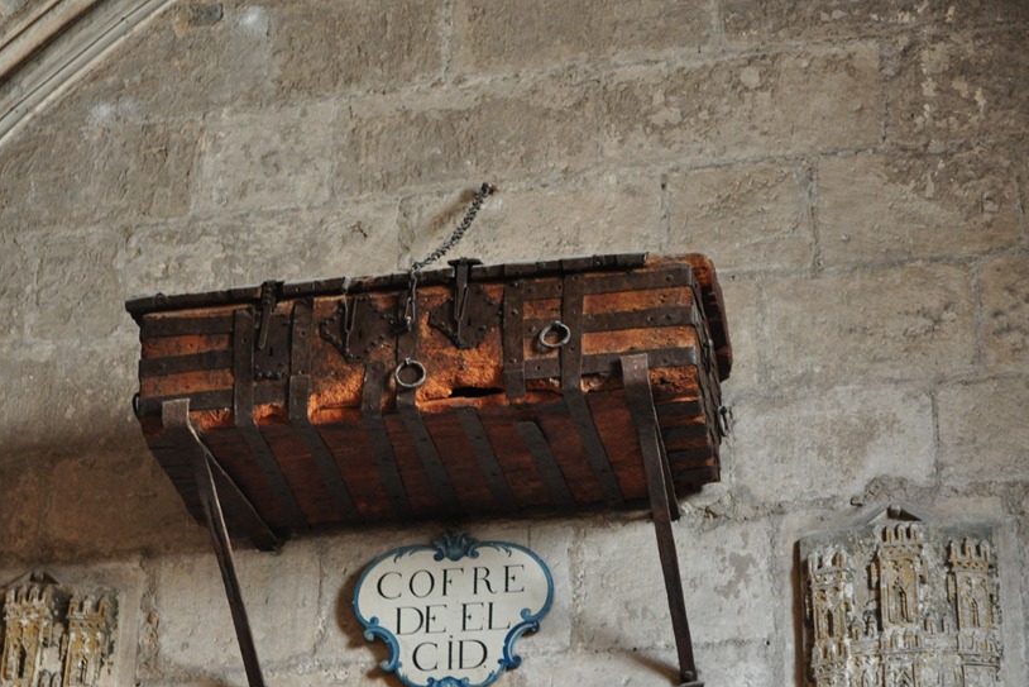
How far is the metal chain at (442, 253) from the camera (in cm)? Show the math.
Endpoints: (489, 182), (403, 325)
Physical span ≈ 34.1 cm
Span in pixels = √((489 − 403)² + (325 − 182)²) = 167 px
Focal length ≈ 2050 px
Distance from the camera = focal length × physical span / span in pixels = 2050 × 34.1 / 167 = 418.6 cm
